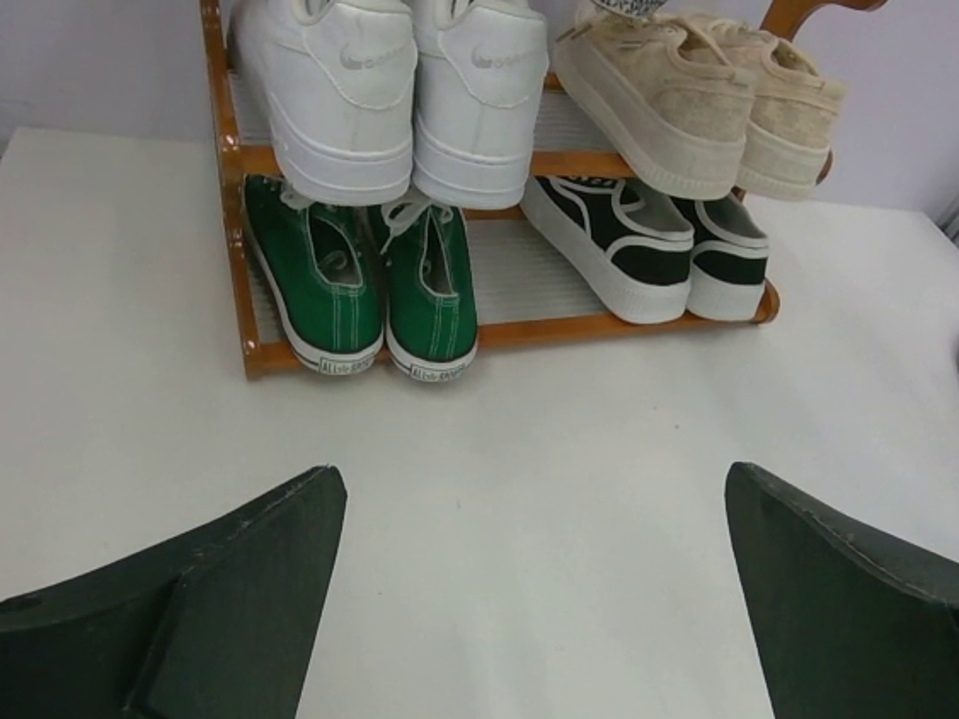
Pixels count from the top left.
[request] Which way should I slide the picture under the crop box to centre the green shoe at (305, 241), left or right?
[reply] right
[request] Turn this picture through a half turn: is the green shoe at (305, 241) then on the left or right of it?
[reply] right
[request] Suppose a robot must pull the beige shoe at (653, 80), not push it, so it lines up with the image centre. Which side of the beige shoe at (653, 80) should the gripper hold, right or left?
[reply] left
